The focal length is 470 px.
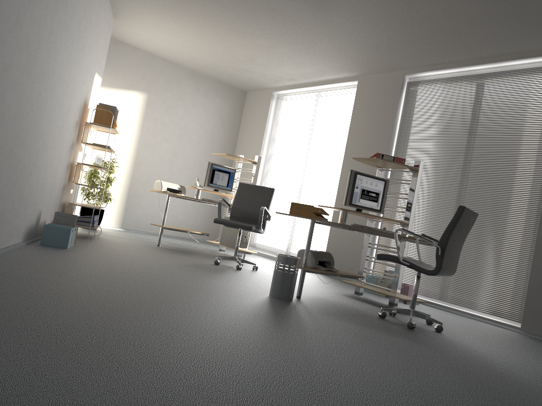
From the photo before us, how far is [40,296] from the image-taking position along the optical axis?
256cm

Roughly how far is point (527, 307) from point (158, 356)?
4.16 metres

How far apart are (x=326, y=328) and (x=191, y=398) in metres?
1.71

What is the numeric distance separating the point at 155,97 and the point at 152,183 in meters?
1.46

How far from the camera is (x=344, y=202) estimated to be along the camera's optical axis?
4804mm

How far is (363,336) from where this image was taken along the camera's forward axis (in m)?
3.14

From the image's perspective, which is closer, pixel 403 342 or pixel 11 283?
pixel 11 283

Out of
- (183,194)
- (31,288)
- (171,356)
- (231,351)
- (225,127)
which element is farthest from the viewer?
(225,127)

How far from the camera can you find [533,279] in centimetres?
474

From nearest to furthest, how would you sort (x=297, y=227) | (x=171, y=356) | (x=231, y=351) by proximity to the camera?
1. (x=171, y=356)
2. (x=231, y=351)
3. (x=297, y=227)

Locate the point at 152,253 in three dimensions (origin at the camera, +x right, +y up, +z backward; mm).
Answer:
(-1371, -586, -5440)

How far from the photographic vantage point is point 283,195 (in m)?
7.93

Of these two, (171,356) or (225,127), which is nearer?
(171,356)

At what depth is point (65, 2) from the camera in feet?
13.3

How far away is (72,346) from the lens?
1.88 metres

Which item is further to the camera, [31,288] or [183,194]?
[183,194]

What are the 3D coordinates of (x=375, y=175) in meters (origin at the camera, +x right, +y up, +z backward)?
(1.43, 0.38, -6.47)

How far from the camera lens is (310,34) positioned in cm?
581

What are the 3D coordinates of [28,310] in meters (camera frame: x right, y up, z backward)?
(-1.17, -0.52, -2.26)

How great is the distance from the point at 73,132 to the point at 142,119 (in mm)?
2504

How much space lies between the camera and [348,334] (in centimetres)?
311

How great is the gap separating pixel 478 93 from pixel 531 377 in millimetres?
3709

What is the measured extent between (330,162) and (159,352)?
18.2 feet
